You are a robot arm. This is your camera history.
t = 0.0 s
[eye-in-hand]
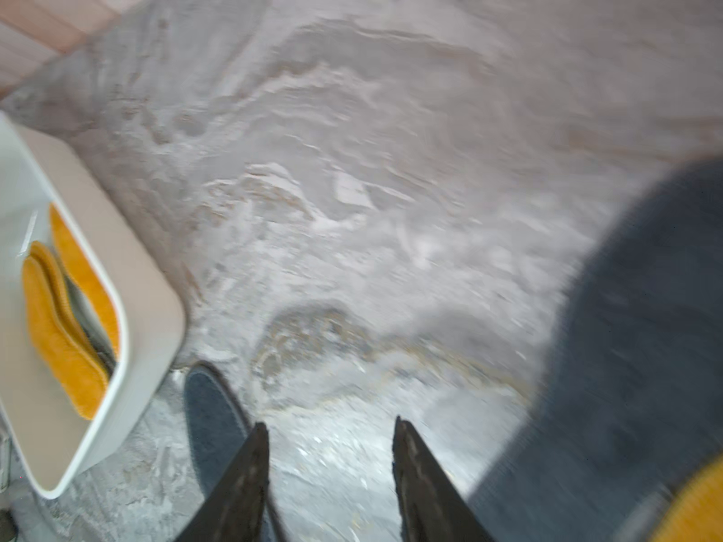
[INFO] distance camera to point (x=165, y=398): 310 millimeters
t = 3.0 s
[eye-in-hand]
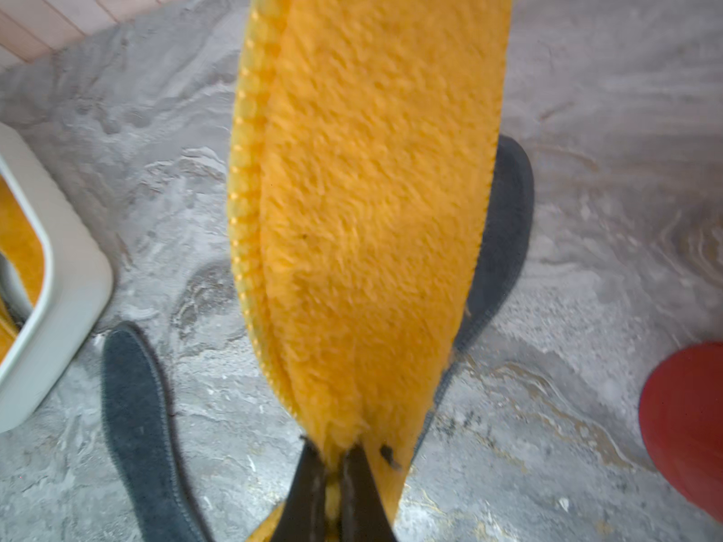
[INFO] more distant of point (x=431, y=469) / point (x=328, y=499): point (x=431, y=469)
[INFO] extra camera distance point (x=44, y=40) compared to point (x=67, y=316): 132 millimeters
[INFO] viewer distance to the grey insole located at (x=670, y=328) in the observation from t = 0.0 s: 165 millimeters
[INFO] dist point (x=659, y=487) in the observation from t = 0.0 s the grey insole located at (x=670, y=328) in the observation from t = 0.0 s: 77 millimeters
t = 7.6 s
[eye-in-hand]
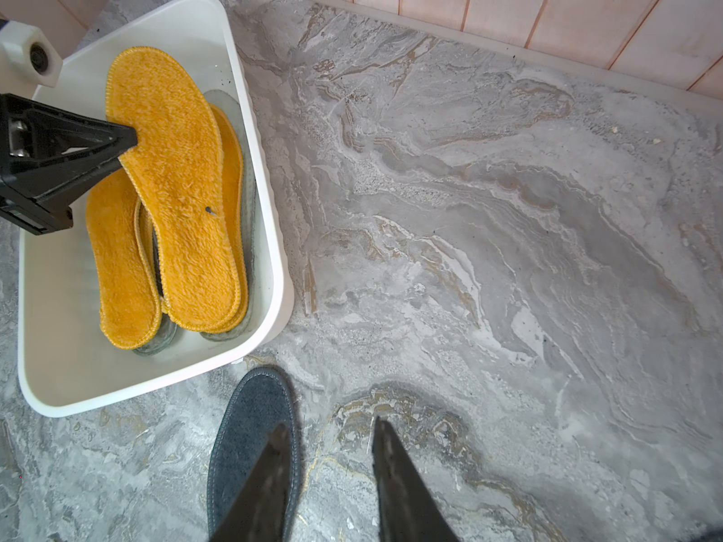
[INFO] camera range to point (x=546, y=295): 261 millimeters
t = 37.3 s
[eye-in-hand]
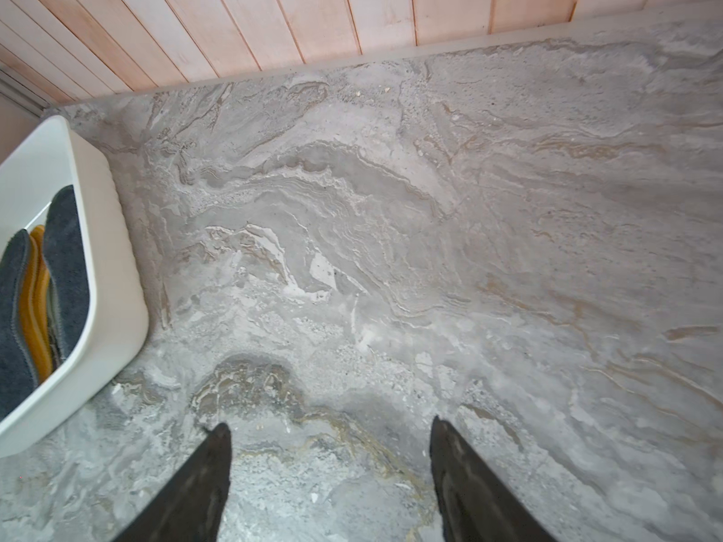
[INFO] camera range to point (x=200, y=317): 296 millimeters
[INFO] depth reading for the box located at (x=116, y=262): 295 millimeters
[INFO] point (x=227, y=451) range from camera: 88 millimeters
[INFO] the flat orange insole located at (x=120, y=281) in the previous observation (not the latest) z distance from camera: 275 millimeters
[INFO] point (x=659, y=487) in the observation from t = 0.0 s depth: 171 millimeters
